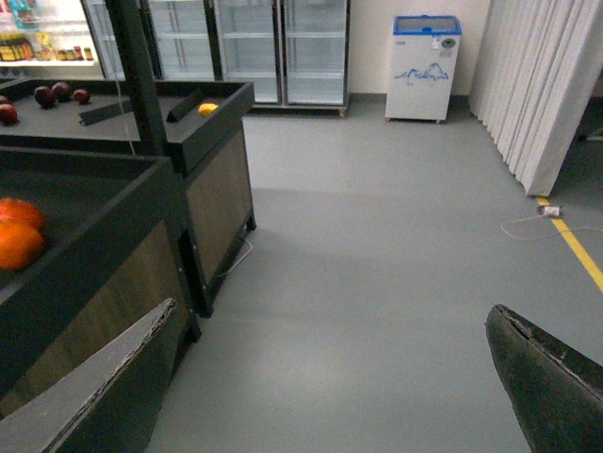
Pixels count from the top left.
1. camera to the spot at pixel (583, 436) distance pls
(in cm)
7.0 centimetres
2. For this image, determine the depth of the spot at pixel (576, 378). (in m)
0.072 metres
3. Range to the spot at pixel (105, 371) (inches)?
2.8 inches
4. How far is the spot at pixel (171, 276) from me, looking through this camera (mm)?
1023 millimetres
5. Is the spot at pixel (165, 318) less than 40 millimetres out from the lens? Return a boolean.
false
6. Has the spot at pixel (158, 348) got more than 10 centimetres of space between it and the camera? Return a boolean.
false
